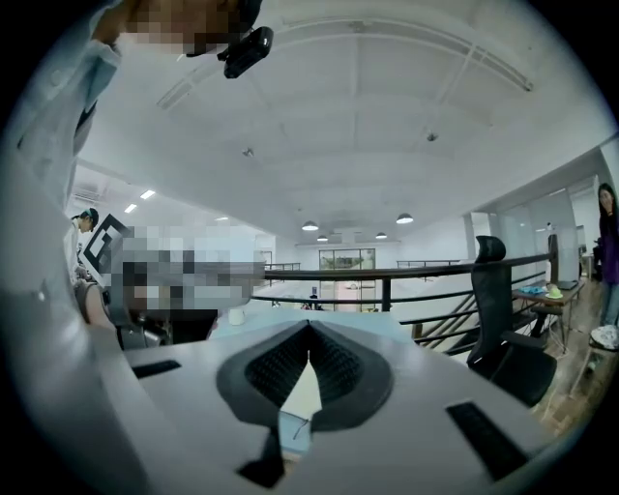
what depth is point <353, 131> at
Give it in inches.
I'd say 93.6 inches.

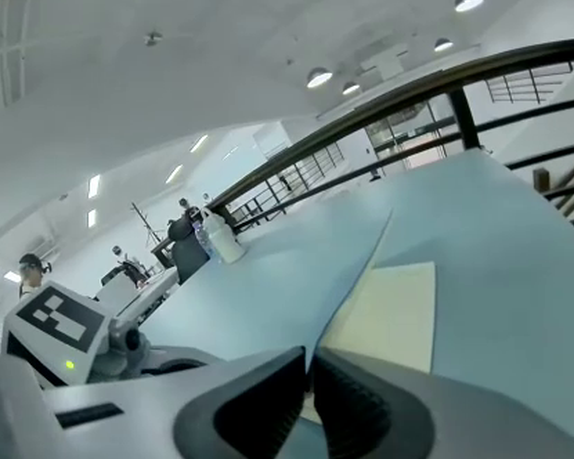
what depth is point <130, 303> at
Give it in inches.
I'd say 58.6 inches.

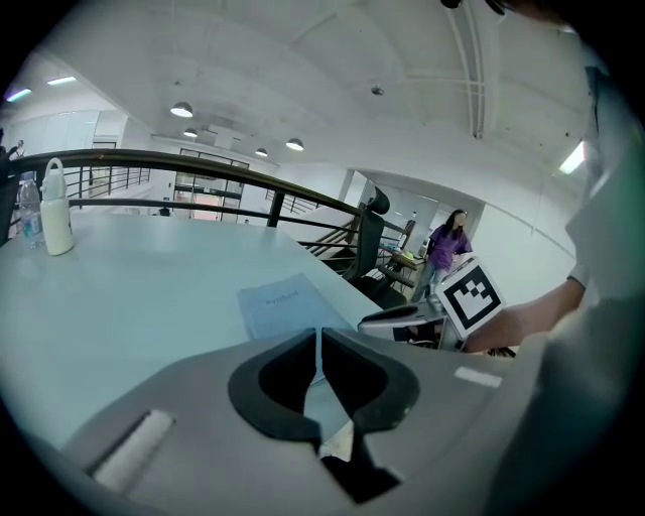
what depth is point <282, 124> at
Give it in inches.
I'd say 162.5 inches.

